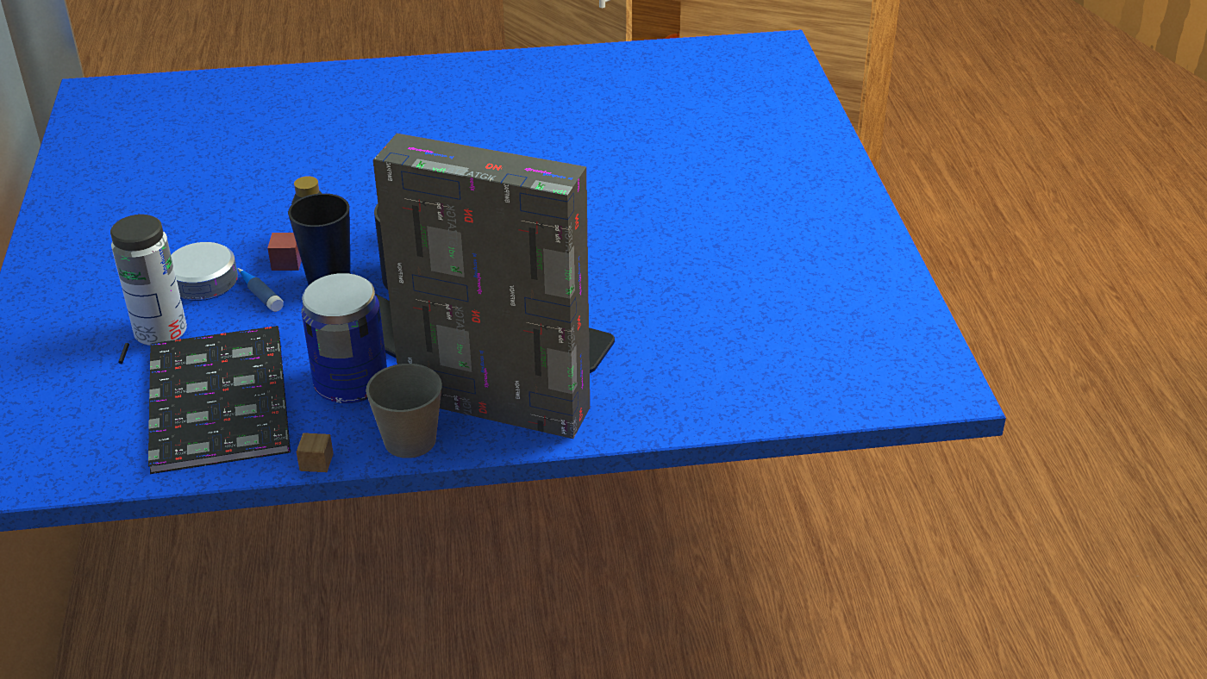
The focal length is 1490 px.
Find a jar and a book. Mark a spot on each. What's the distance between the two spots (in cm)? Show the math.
Jar: pixel (343, 336), depth ≈ 161.1 cm
Book: pixel (216, 400), depth ≈ 166.4 cm
Difference across the image ≈ 16.7 cm
Depth difference = 166.4 - 161.1 = 5.3 cm
Total distance = √(difference across the image² + depth difference²) = √(16.7² + 5.3²) = 17.5 cm
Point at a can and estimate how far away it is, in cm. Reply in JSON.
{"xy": [204, 270], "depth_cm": 182.1}
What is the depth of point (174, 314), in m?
1.744
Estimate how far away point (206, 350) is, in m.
1.735
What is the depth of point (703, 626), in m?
2.239
